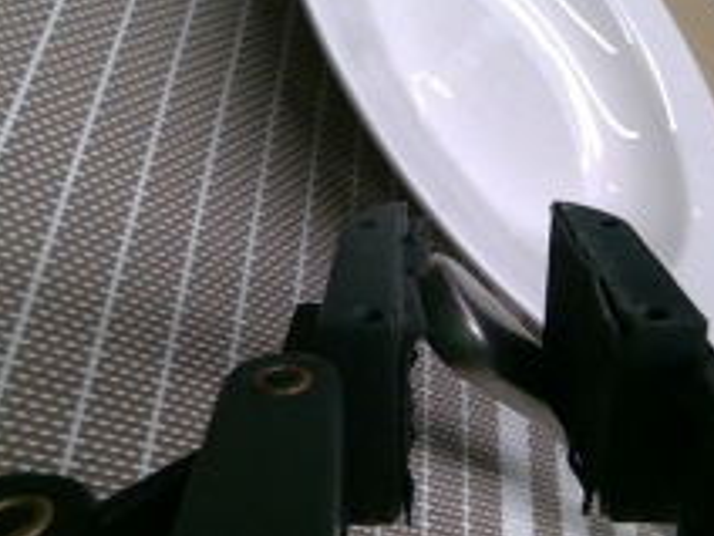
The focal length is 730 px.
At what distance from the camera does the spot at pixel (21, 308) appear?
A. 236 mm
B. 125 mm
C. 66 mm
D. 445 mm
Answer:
B
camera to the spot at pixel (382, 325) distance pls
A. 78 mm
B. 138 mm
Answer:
A
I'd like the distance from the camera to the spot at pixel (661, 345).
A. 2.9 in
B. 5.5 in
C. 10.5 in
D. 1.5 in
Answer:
A
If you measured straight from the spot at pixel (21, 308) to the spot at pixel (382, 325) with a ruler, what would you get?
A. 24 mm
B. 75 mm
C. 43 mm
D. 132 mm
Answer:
B
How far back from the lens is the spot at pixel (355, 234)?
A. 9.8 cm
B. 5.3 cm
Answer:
A
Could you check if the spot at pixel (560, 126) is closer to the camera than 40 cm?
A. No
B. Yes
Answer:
B
